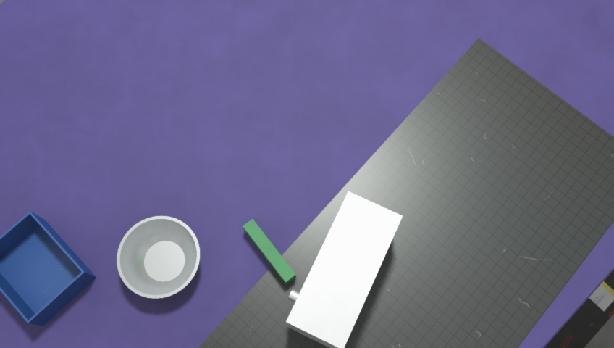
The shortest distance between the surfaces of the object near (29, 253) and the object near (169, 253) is 31 millimetres.
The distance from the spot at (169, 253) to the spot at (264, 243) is 102 millimetres.
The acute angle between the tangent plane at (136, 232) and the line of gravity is 19°.
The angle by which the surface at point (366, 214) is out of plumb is 90°.
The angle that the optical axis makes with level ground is 72°.
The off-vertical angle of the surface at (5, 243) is 0°.
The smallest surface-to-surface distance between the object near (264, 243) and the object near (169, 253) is 48 millimetres.
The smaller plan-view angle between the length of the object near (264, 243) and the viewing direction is 37°.
